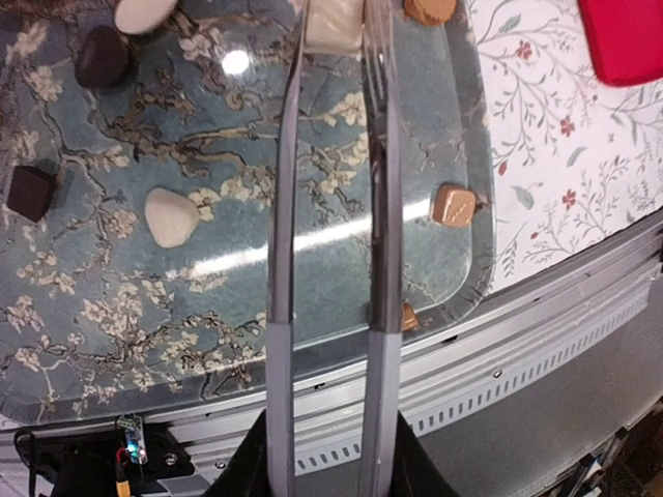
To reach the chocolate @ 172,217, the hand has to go left.
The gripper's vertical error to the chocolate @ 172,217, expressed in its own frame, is 2.4 centimeters up.
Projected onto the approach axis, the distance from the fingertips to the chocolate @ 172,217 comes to 10.1 centimeters.
